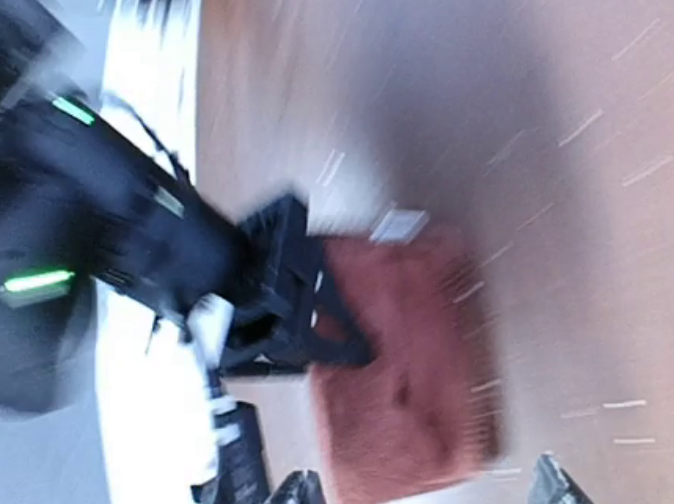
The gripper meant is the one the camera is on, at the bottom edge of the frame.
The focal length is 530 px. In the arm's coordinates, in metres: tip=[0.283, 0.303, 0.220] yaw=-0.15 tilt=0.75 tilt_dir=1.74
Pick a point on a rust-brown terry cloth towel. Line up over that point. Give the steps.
Rust-brown terry cloth towel: at (401, 423)
Where the gripper would land: (533, 407)
Error right in the image ≈ -0.074 m
Error up in the image ≈ -0.006 m
Image right, in the arm's axes = (cos(yaw), sin(yaw)) = (cos(-0.15), sin(-0.15)) = (0.989, -0.149)
Image up, in the arm's axes = (-sin(yaw), cos(yaw)) = (0.149, 0.989)
Move = error right · image right + error up · image up = -0.074 · (0.989, -0.149) + (-0.006) · (0.149, 0.989) = (-0.074, 0.005) m
New position = tip + move = (0.283, 0.303) + (-0.074, 0.005) = (0.209, 0.308) m
Distance to move = √((-0.074)² + 0.005²) = 0.074 m
Lined up before the move (within 0.02 m)? 0.074 ≥ 0.02, so no
